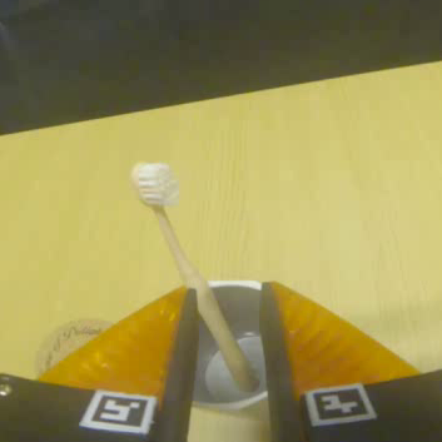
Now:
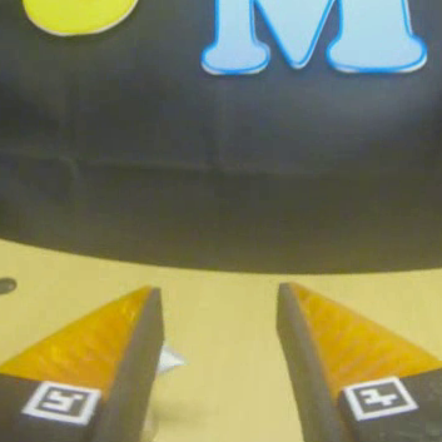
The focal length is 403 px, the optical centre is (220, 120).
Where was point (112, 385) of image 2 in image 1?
on the gripper
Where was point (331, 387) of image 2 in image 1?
on the gripper
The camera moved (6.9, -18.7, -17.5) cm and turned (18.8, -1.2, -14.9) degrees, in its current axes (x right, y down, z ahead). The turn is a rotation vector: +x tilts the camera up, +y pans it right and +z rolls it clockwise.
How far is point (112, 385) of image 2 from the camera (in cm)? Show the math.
Same point in image 1: it moves with the camera, so can't triangulate
Depth by eye ≈ 7.4 cm
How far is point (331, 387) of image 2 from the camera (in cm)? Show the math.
Same point in image 1: it moves with the camera, so can't triangulate
Depth by eye ≈ 7.3 cm
